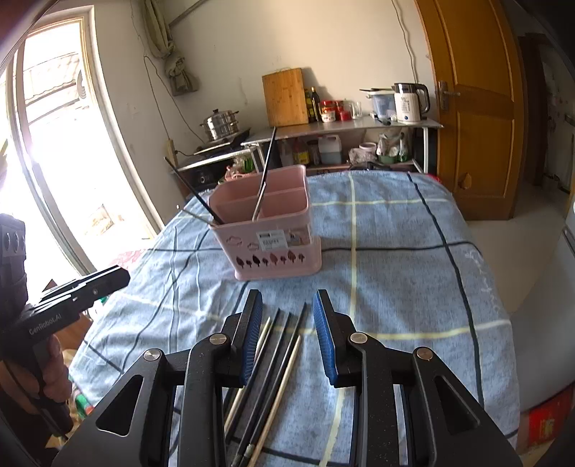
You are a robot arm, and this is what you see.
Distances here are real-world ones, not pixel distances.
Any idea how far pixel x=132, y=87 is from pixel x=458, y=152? About 88.6 in.
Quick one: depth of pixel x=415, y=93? About 32.5 in.
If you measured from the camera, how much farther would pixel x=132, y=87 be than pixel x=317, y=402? About 31.5 in.
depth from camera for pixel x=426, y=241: About 12.7 in.
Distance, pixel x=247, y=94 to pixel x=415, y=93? About 48.5 in.
